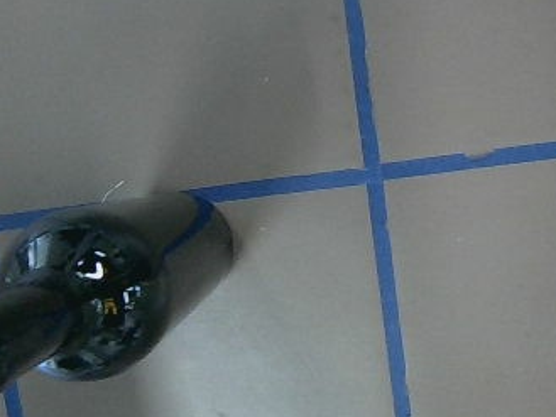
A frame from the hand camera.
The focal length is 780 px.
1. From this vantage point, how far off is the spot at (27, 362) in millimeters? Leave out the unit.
255
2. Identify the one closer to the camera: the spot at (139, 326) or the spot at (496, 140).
spot at (139, 326)
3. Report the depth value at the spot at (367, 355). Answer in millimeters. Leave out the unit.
468
